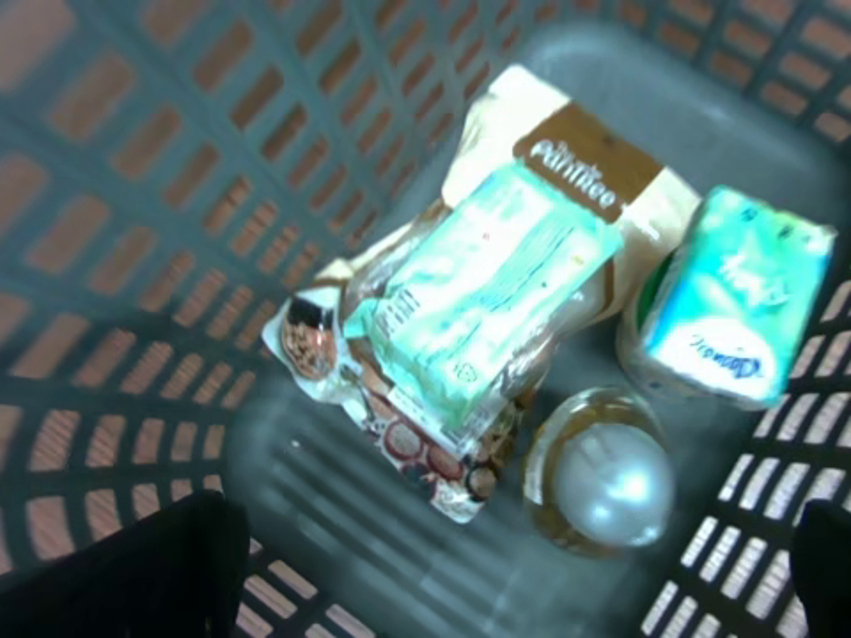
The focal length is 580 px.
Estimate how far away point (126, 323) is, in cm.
20.9
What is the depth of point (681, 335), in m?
0.213
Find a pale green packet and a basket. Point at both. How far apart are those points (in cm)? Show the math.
Pale green packet: pixel (481, 286), depth ~ 27.7 cm
Basket: pixel (197, 142), depth ~ 19.2 cm
Offset in the image plane ~ 10.0 cm
Depth offset = 27.7 - 19.2 = 8.5 cm
Total distance = sqrt(offset in the image plane**2 + depth offset**2) = sqrt(10.0**2 + 8.5**2) = 13.1 cm
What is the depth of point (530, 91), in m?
0.340
